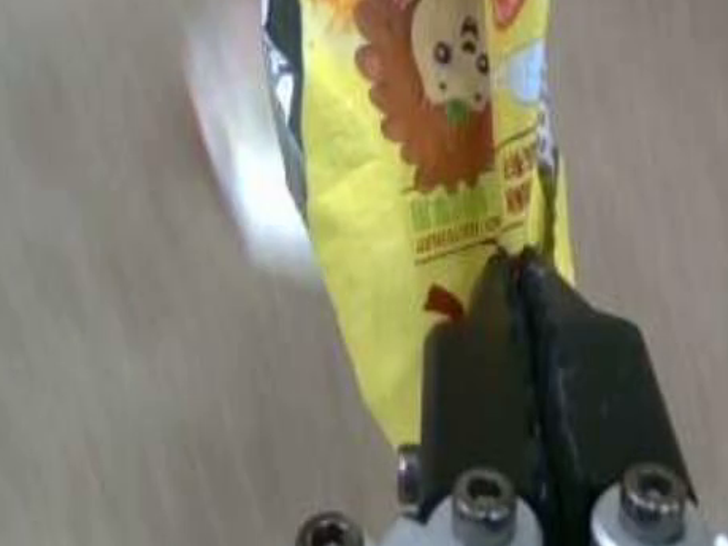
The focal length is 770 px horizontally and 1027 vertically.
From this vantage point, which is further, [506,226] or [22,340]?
[22,340]

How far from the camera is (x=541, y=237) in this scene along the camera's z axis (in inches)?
5.85

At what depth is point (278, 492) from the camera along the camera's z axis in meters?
0.312

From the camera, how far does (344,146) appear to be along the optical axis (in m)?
0.150

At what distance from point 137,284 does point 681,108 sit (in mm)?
330

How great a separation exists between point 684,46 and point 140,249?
0.362 m

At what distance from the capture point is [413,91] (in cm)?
14.7

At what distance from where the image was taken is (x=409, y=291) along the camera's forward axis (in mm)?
152

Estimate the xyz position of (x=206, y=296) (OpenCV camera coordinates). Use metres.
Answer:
(-0.072, 0.008, 0.362)

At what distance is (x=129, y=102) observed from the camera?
428 mm

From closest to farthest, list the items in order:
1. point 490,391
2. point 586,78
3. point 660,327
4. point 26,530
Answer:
point 490,391 → point 26,530 → point 660,327 → point 586,78

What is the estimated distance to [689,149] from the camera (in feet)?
1.446

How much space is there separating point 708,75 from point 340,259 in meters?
0.413

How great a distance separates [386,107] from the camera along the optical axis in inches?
5.82

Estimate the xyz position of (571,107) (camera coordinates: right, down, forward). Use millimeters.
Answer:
(127, -76, 454)

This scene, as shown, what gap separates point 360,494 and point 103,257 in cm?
15.1

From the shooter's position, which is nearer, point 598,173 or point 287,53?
point 287,53

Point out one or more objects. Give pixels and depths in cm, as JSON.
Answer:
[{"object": "wrapper", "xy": [424, 65], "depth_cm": 14.6}]
